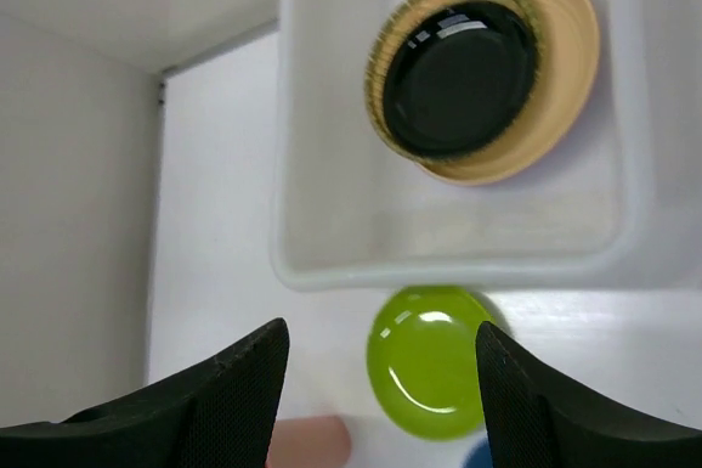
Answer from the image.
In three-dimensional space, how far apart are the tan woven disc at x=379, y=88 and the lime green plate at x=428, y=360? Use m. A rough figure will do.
0.28 meters

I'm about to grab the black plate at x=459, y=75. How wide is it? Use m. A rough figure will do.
0.15 meters

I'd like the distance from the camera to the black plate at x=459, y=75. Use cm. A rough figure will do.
44 centimeters

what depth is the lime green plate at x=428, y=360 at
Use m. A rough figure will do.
0.47 meters

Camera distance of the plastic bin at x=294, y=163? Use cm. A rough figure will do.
45 centimeters

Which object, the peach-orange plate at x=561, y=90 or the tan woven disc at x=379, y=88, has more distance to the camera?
the tan woven disc

